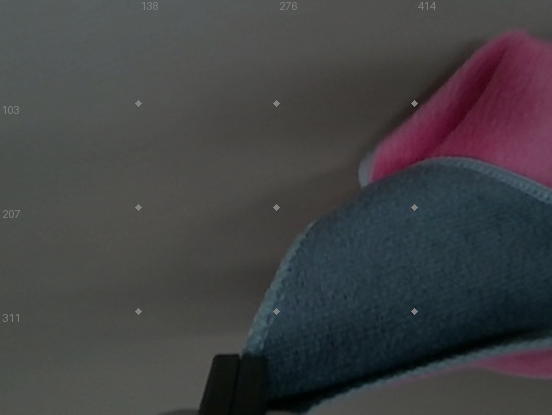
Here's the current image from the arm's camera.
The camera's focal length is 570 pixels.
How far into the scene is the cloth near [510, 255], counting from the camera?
17.6 centimeters
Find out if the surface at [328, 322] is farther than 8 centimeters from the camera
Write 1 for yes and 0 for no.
1
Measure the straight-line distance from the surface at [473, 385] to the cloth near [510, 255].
10.9 centimeters
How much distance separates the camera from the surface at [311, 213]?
23.6 centimeters
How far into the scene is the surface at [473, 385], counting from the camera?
26.1 centimeters
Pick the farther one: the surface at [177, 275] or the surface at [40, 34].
the surface at [177, 275]
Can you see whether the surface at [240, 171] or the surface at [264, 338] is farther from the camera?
the surface at [240, 171]
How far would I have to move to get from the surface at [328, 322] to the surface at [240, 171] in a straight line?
8.9 centimeters
